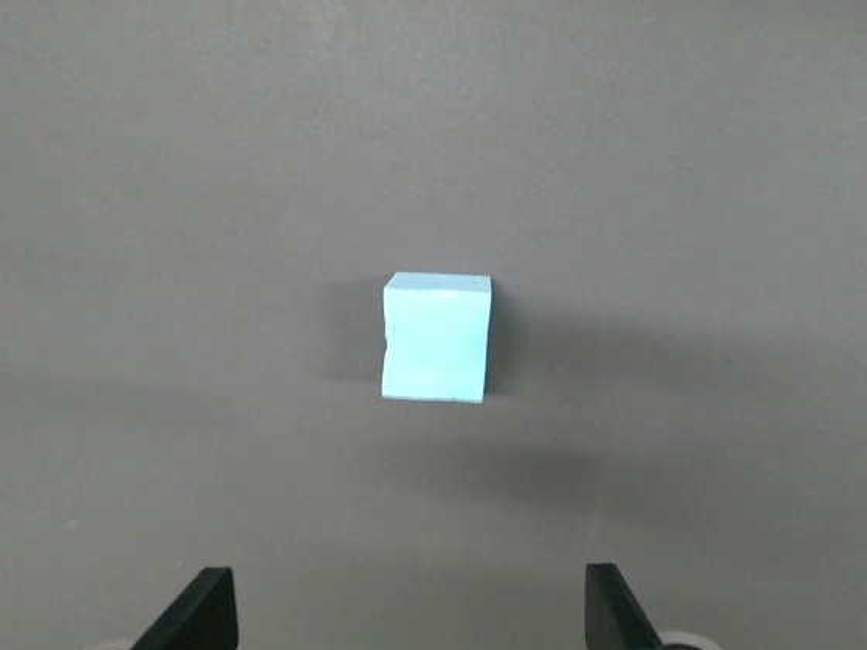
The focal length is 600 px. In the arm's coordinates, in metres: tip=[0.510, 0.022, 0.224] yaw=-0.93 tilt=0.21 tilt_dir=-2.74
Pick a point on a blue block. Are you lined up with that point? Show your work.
Blue block: pixel (437, 313)
Spot straight below the gripper: (446, 404)
Offset right in the image ≈ -0.003 m
Offset up in the image ≈ 0.050 m
Image right, in the arm's axes = (cos(yaw), sin(yaw)) = (cos(-0.93), sin(-0.93)) = (0.598, -0.802)
Image up, in the arm's axes = (-sin(yaw), cos(yaw)) = (0.802, 0.598)
Move = offset right · image right + offset up · image up = -0.003 · (0.598, -0.802) + 0.050 · (0.802, 0.598) = (0.038, 0.032) m
Goal = tip + move = (0.510, 0.022) + (0.038, 0.032) = (0.548, 0.054) m
Distance to move = √(0.038² + 0.032²) = 0.050 m
Lined up (within 0.02 m)? 0.050 ≥ 0.02, so no
